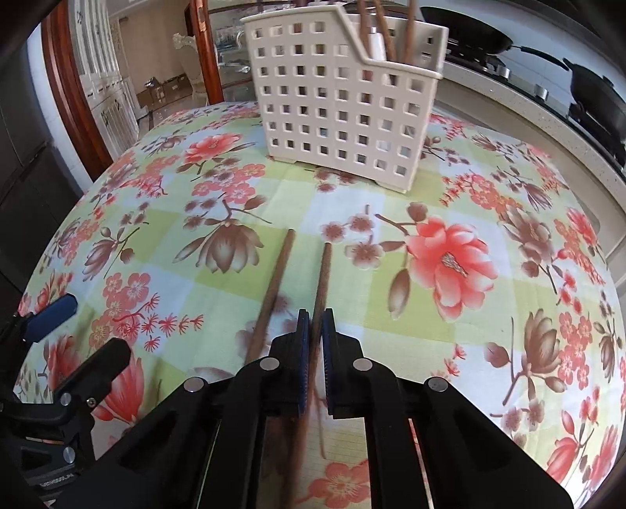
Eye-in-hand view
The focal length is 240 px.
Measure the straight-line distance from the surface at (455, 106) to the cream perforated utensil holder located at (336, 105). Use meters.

~0.447 m

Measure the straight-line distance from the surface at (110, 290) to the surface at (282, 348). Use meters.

~0.169 m

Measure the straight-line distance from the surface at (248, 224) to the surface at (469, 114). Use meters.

~0.521 m

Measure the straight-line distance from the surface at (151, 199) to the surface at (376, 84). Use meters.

~0.240 m

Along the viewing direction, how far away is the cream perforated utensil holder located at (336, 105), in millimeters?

153 mm from the camera.

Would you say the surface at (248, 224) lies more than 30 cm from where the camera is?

No

